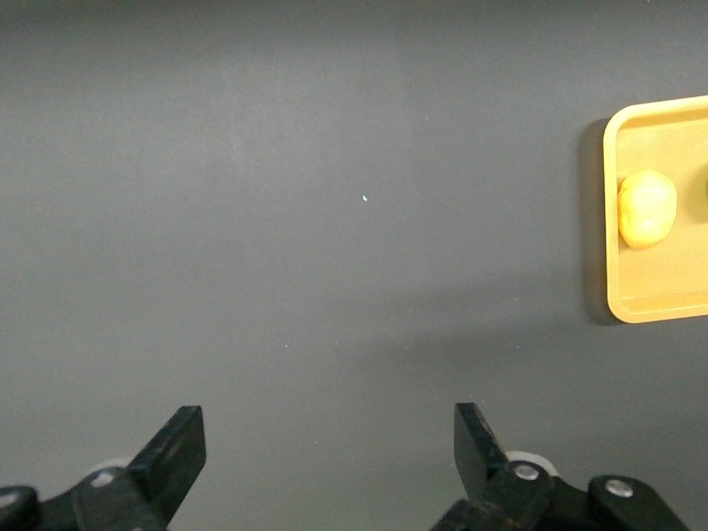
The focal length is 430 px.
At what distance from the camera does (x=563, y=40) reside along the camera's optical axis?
0.506m

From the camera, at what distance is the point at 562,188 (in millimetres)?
535

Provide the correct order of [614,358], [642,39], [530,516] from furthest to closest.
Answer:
[614,358] → [642,39] → [530,516]

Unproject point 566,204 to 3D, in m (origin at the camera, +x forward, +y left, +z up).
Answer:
(0.539, -0.265, 0.084)

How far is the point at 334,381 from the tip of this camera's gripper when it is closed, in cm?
42.5

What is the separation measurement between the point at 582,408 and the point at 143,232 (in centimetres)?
63.2

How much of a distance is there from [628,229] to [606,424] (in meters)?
0.275

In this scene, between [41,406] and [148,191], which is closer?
[148,191]

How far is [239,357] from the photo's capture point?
1.885 feet

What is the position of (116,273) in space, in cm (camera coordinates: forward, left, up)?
(55.5, 31.4, -0.5)

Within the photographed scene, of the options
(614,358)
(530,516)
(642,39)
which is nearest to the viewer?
(530,516)

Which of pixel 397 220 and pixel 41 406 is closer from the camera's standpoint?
pixel 397 220

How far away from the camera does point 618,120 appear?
49.5 centimetres

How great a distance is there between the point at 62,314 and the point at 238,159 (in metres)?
0.315

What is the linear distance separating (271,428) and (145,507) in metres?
0.537

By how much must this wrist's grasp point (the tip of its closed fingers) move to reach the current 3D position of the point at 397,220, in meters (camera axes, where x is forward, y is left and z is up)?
(0.379, -0.061, 0.125)

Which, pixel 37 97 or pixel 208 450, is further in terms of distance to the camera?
pixel 208 450

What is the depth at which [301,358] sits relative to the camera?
0.575 metres

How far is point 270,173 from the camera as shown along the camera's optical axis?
533mm

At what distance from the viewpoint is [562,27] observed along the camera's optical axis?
1.653ft

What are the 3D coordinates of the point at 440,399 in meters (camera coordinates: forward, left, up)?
(0.584, -0.114, -0.177)

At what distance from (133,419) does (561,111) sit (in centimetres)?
69.3

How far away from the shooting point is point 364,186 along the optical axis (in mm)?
536

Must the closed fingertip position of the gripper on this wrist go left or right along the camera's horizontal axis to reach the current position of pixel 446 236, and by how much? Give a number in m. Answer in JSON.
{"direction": "right", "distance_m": 0.123}

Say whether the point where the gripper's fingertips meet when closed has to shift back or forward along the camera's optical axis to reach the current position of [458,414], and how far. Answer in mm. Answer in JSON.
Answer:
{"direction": "back", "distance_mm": 20}

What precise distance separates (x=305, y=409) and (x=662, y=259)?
50.7cm

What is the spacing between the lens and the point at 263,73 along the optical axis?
0.513 metres
